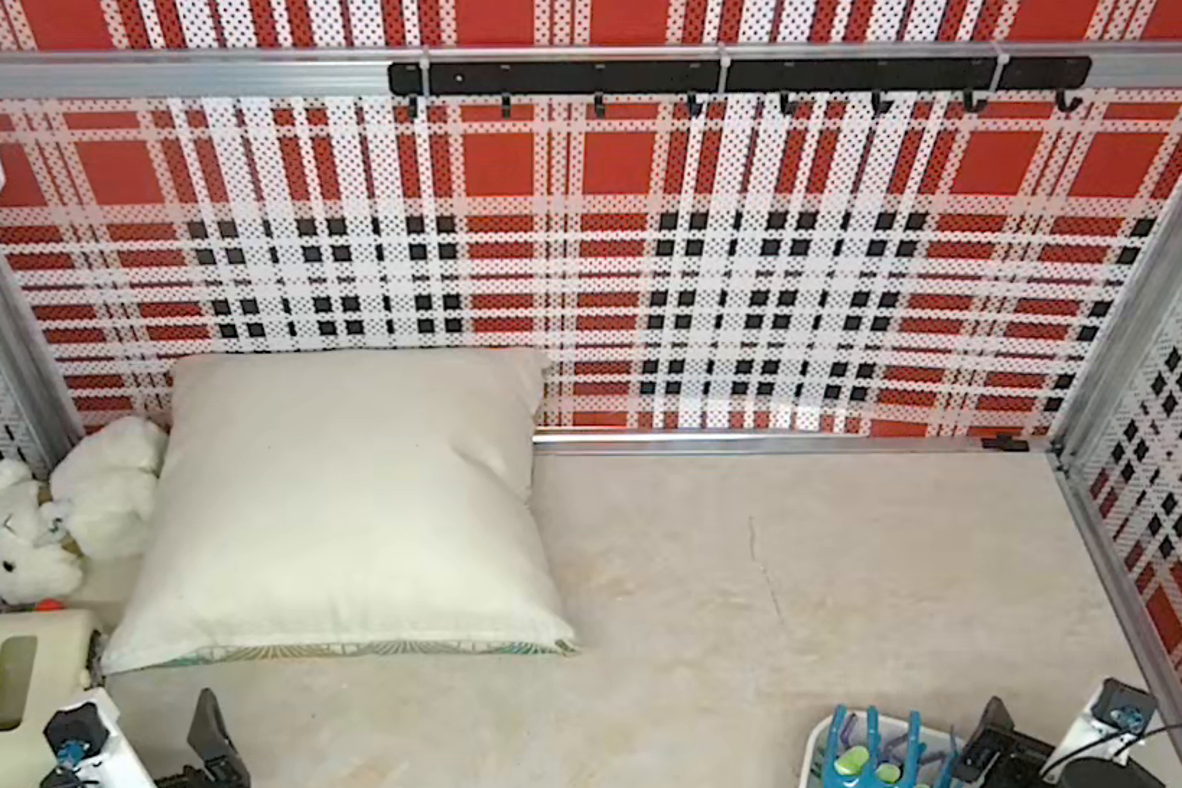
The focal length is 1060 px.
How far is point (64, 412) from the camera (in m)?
1.238
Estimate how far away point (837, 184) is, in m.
1.035
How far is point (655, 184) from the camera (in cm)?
103.5
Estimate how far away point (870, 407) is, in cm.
126.4
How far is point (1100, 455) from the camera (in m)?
1.237
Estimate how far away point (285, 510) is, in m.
1.033
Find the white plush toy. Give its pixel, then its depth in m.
(36, 537), 1.050 m
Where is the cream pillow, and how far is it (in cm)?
(302, 507), 102.5 cm
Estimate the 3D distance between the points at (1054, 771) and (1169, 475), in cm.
55.8
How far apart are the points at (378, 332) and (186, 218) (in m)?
0.233
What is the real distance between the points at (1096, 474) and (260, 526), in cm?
95.5
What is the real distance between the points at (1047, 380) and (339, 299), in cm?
80.8
